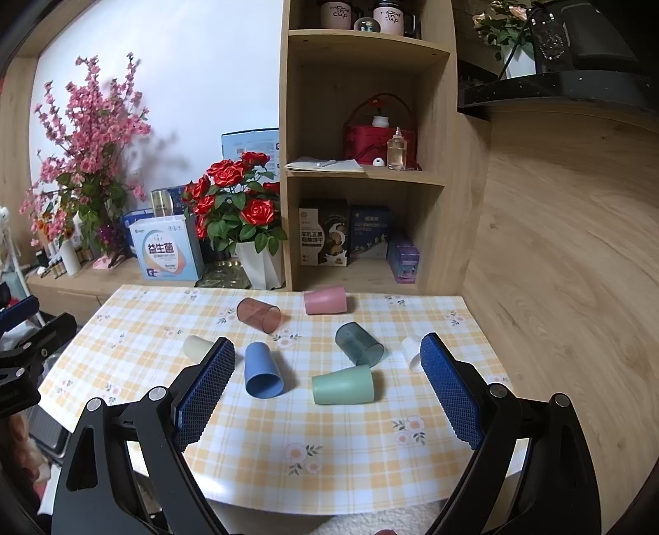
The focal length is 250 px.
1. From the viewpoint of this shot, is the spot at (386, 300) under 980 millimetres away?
Yes.
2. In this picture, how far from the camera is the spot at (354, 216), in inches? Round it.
36 inches.
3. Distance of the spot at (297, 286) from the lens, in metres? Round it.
0.82 metres.
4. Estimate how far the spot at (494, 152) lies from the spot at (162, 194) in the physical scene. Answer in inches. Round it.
44 inches.
